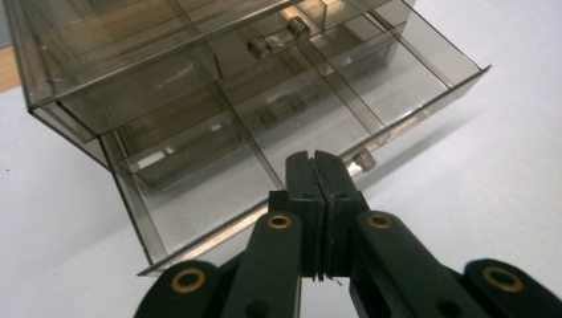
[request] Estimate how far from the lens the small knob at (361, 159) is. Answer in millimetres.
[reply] 162 millimetres
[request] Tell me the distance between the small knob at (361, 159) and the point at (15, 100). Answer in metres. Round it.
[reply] 0.30 metres
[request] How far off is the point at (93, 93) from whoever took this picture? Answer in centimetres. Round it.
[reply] 13 centimetres
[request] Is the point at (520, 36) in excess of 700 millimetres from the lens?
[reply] nope
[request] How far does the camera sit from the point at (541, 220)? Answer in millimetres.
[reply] 195 millimetres
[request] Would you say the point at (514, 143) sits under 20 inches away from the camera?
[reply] yep
